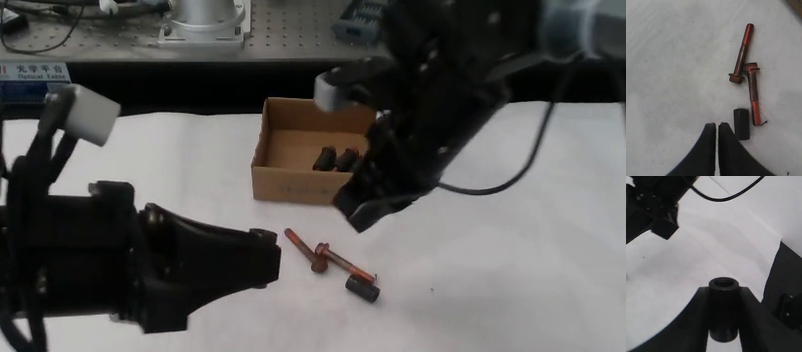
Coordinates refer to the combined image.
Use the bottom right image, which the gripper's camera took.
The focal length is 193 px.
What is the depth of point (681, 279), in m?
0.409
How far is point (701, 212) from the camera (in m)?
0.612
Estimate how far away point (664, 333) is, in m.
0.070
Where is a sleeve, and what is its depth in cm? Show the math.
Position in the image: (723, 314)
Endpoints: (724, 277), (725, 342)
Size in pixels = sqrt((725 - 724)^2 + (342 - 277)^2) = 65 px
True size: about 3.6 cm
Distance = focal length * true size / size in pixels = 193 * 3.6 / 65 = 10.7 cm
